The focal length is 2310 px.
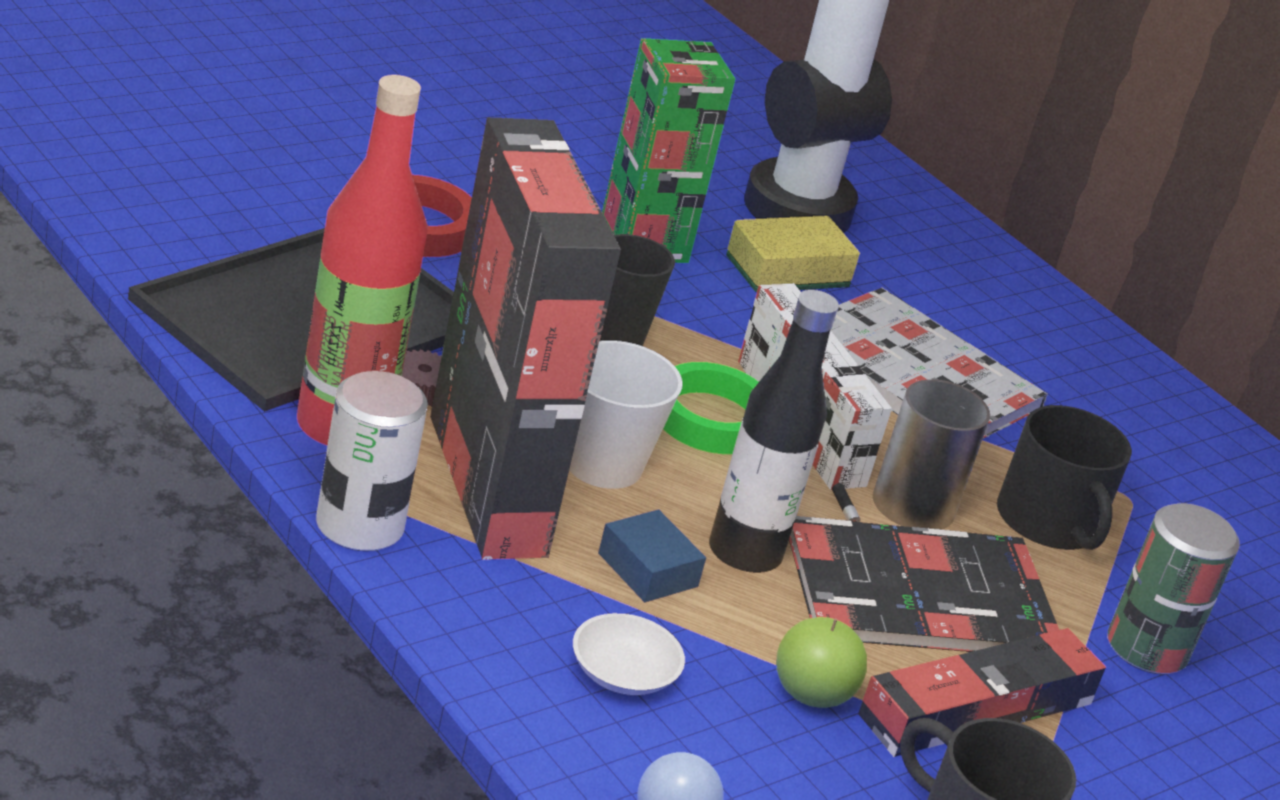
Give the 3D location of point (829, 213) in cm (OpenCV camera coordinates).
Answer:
(18.2, -17.9, 222.4)

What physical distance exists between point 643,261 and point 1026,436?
1.204 ft

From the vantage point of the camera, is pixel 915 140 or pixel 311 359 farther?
pixel 915 140

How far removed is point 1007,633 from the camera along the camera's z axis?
1764mm

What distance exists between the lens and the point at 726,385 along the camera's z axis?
197.1 centimetres

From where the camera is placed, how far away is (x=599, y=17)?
2.561m

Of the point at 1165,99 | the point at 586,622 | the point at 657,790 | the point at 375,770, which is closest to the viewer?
the point at 657,790

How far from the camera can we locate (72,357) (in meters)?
3.181

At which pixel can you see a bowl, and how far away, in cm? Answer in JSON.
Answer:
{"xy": [628, 653], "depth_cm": 166.7}

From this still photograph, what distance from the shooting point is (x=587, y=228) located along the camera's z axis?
1607 millimetres

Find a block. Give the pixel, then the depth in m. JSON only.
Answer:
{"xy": [651, 555], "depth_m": 1.724}

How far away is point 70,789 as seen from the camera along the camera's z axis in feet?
8.276

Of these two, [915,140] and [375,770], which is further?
[375,770]

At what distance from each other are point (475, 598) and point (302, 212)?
54.0 centimetres

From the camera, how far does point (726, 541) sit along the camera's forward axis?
1776 millimetres

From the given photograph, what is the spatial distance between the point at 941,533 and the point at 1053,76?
597mm

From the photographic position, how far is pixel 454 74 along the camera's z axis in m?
2.374

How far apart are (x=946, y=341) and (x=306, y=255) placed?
22.83 inches

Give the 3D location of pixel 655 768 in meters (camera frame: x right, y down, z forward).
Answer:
(0.010, 0.240, 1.509)
